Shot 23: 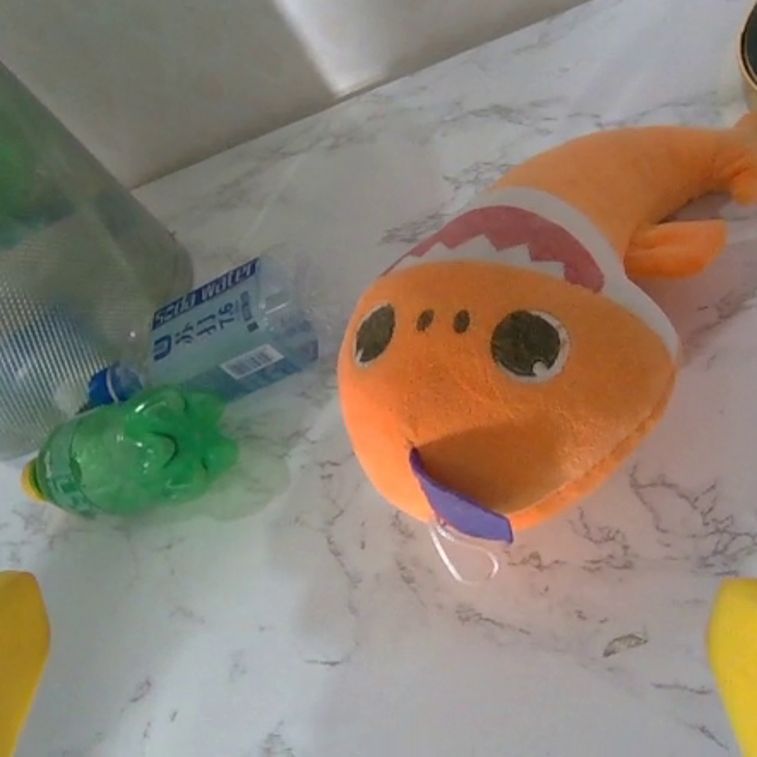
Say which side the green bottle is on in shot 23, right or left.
left
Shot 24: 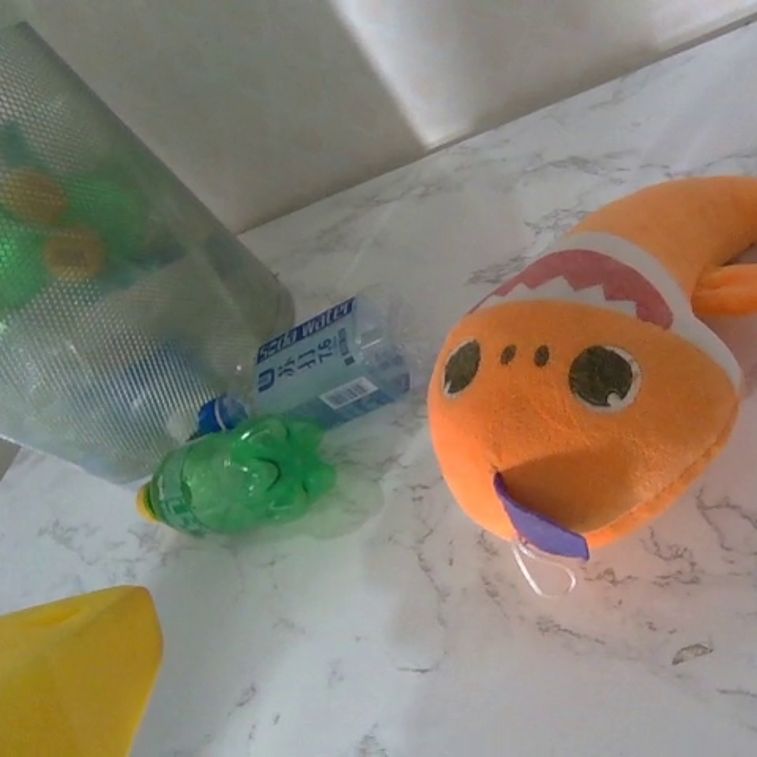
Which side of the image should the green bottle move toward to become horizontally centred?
right
